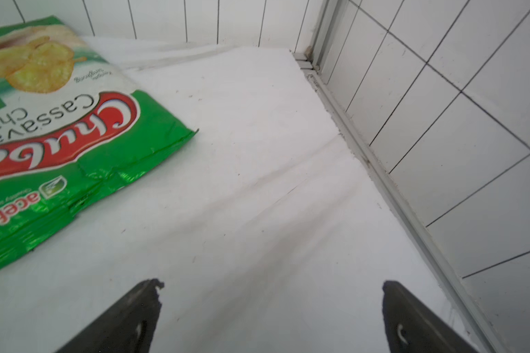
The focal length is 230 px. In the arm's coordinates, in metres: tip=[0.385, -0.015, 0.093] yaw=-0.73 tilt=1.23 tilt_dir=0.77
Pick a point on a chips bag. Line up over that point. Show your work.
Chips bag: at (57, 131)
Where the gripper would land: (248, 332)
Gap right in the image: about -0.179 m
Gap up in the image: about 0.125 m
Image right, in the arm's axes = (cos(yaw), sin(yaw)) = (cos(-0.73), sin(-0.73)) = (0.745, -0.667)
Image up, in the arm's axes = (-sin(yaw), cos(yaw)) = (0.667, 0.745)
Move = gap right * image right + gap up * image up = -0.179 * (0.745, -0.667) + 0.125 * (0.667, 0.745) = (-0.050, 0.213) m
Goal = tip + move = (0.385, -0.015) + (-0.050, 0.213) = (0.335, 0.198) m
Distance to move = sqrt((-0.050)^2 + 0.213^2) = 0.219 m
Already lined up (within 0.02 m)? 0.219 >= 0.02, so no
